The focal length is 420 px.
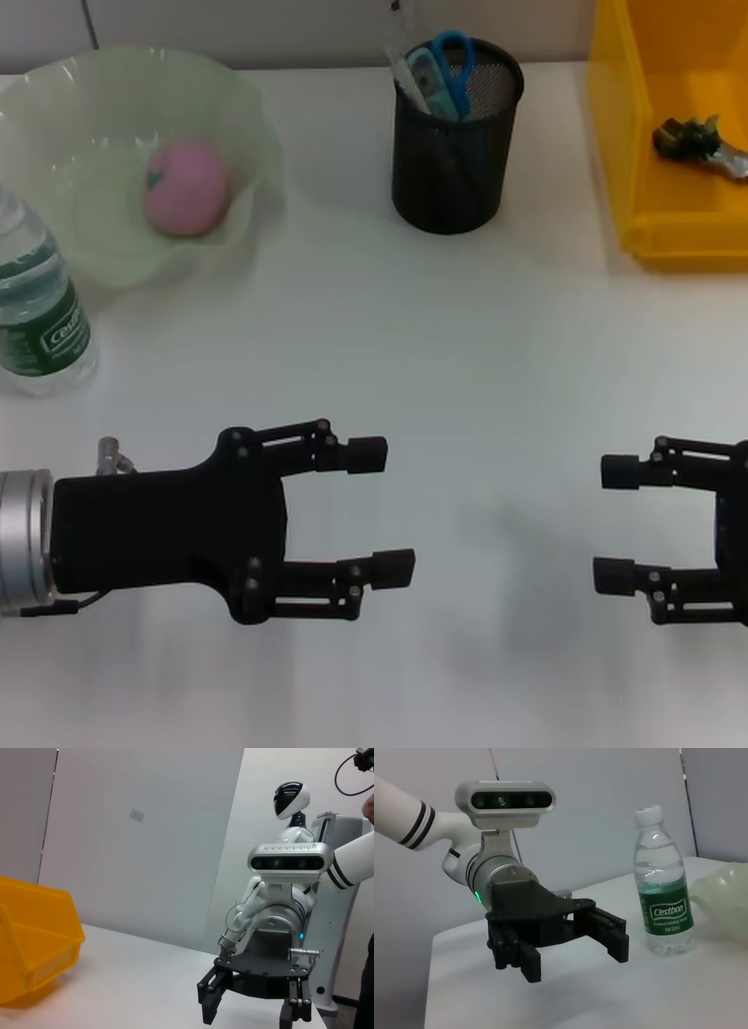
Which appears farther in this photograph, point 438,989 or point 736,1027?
point 438,989

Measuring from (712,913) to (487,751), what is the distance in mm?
564

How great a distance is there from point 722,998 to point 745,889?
0.783 ft

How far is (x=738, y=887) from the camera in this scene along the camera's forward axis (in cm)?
58.9

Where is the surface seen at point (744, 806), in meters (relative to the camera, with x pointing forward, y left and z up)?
(0.776, -0.342, 0.151)

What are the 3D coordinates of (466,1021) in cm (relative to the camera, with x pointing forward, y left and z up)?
(48.1, 10.8, -15.1)

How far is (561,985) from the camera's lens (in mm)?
507

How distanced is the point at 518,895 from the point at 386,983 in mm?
661

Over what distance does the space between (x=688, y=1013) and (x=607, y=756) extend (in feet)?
2.10

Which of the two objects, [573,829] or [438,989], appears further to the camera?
[573,829]

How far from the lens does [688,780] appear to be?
0.93 metres

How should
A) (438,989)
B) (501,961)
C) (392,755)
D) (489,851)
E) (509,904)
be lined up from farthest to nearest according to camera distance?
(392,755) → (438,989) → (489,851) → (509,904) → (501,961)

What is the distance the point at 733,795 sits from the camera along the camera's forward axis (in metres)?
0.80

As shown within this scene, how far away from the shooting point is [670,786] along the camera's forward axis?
936mm

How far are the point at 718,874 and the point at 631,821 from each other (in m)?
0.37

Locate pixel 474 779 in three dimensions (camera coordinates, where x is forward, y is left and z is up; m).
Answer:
(0.845, 0.172, 0.218)

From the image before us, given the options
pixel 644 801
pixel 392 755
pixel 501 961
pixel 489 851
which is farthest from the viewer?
pixel 644 801

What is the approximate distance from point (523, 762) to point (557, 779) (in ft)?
0.26

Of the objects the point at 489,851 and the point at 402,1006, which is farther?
the point at 402,1006

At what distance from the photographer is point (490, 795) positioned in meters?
0.36

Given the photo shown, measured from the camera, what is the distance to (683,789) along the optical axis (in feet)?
3.10

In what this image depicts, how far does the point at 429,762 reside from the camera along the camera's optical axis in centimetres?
81.8

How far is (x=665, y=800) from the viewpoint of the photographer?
94.1 centimetres
